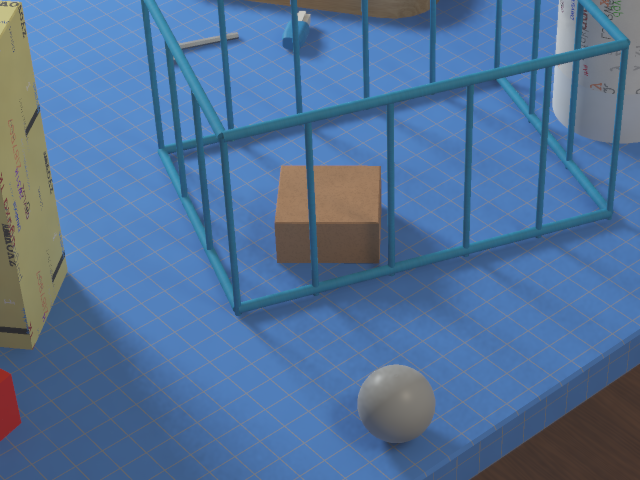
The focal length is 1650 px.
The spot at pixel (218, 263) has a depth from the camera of 102.3 cm.
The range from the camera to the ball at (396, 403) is 88.1 cm.
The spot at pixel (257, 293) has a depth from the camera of 101.1 cm.
